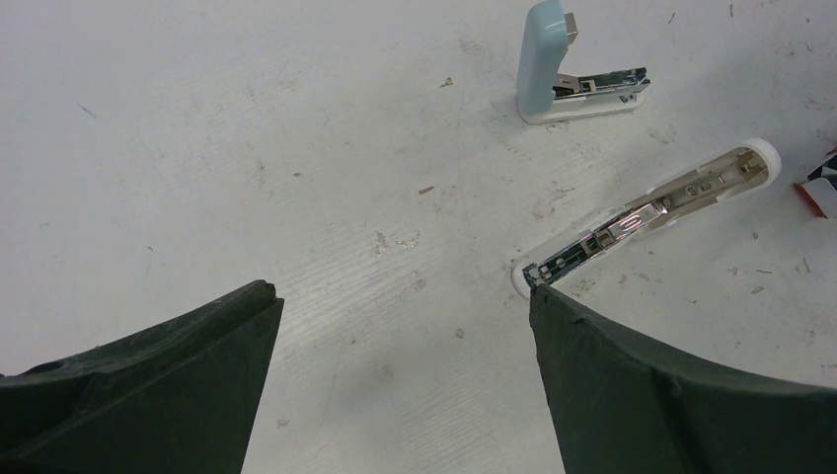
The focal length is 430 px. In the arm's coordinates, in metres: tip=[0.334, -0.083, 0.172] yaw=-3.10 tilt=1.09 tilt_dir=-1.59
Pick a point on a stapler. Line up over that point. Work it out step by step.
Stapler: at (745, 168)
Spot straight below the gripper: (386, 310)
Offset right in the image ≈ 0.194 m
Offset up in the image ≈ 0.075 m
Image right, in the arm's axes = (cos(yaw), sin(yaw)) = (cos(-3.10), sin(-3.10)) = (-0.999, -0.042)
Image up, in the arm's axes = (-sin(yaw), cos(yaw)) = (0.042, -0.999)
Move = offset right · image right + offset up · image up = 0.194 · (-0.999, -0.042) + 0.075 · (0.042, -0.999) = (-0.191, -0.083) m
Target = tip + move = (0.334, -0.083) + (-0.191, -0.083) = (0.143, -0.166) m
Length of the move = √((-0.191)² + (-0.083)²) = 0.208 m
Lined up before the move (within 0.02 m)? 0.208 ≥ 0.02, so no
